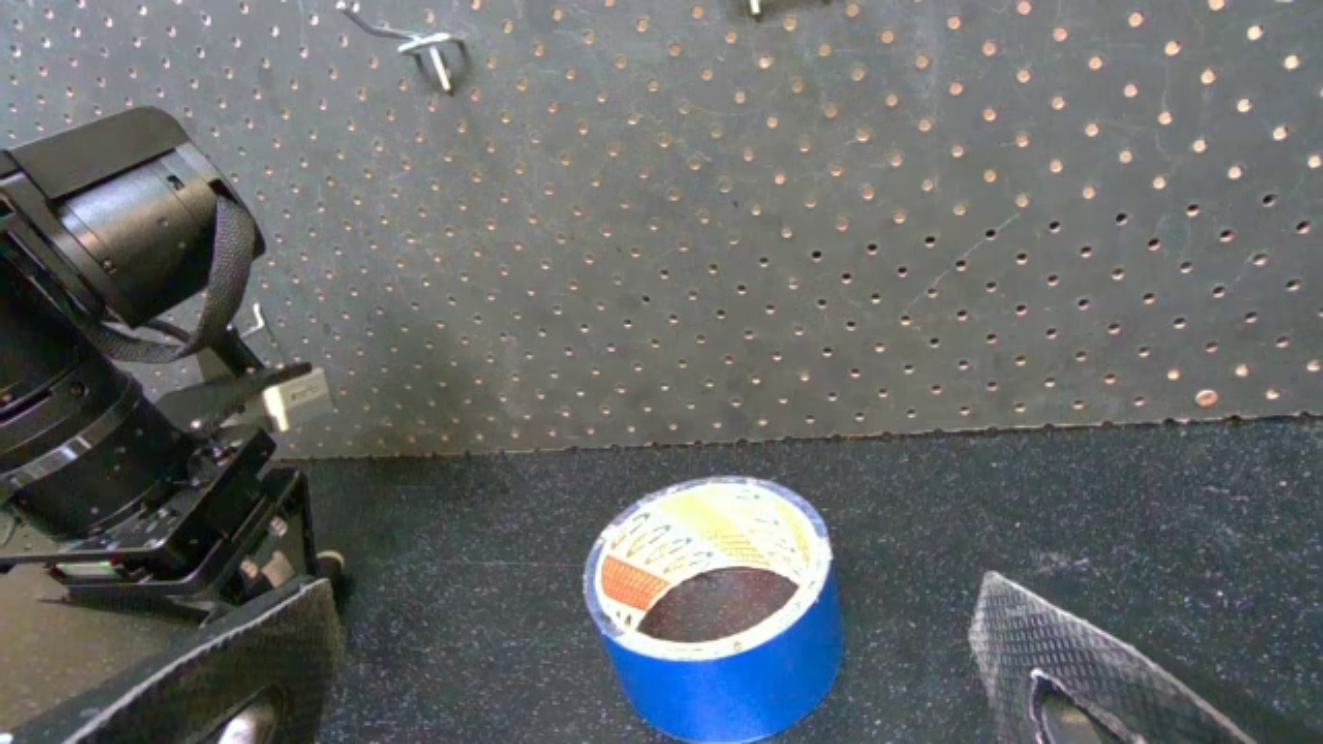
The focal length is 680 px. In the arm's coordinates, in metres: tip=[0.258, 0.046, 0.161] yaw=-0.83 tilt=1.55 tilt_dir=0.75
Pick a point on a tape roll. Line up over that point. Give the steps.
Tape roll: at (712, 606)
Where the gripper would land: below the image
Gap right in the image ≈ -0.013 m
Gap up in the image ≈ 0.132 m
Image right, in the arm's axes = (cos(yaw), sin(yaw)) = (cos(-0.83), sin(-0.83)) = (0.675, -0.738)
Image up, in the arm's axes = (-sin(yaw), cos(yaw)) = (0.738, 0.675)
Move = gap right × image right + gap up × image up = -0.013 × (0.675, -0.738) + 0.132 × (0.738, 0.675) = (0.089, 0.099) m
Target = tip + move = (0.258, 0.046) + (0.089, 0.099) = (0.347, 0.145) m
Distance to move = √(0.089² + 0.099²) = 0.133 m
Lined up before the move (within 0.02 m)? 0.133 ≥ 0.02, so no
